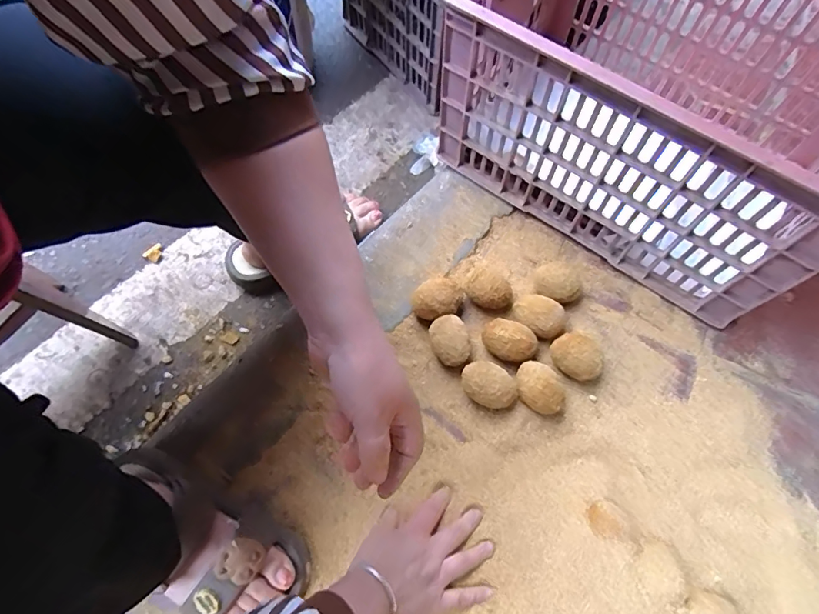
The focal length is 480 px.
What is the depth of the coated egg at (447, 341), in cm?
58.6
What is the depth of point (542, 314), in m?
0.570
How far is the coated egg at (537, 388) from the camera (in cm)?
56.1
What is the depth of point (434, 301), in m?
0.583
